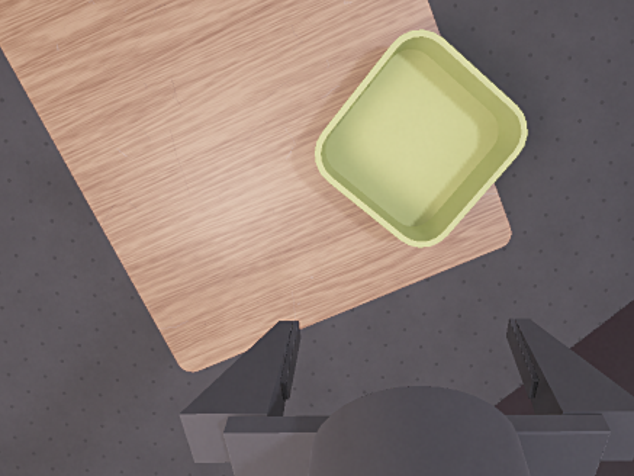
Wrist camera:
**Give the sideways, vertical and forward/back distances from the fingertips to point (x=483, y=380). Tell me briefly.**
Roughly 4.3 inches right, 10.7 inches down and 8.7 inches forward.

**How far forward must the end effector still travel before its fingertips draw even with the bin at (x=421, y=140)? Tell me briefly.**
11.4 inches more.

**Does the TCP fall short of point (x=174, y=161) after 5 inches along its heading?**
Yes.

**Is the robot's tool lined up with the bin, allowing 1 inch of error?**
No.

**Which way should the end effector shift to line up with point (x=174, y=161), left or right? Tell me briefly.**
That's left.

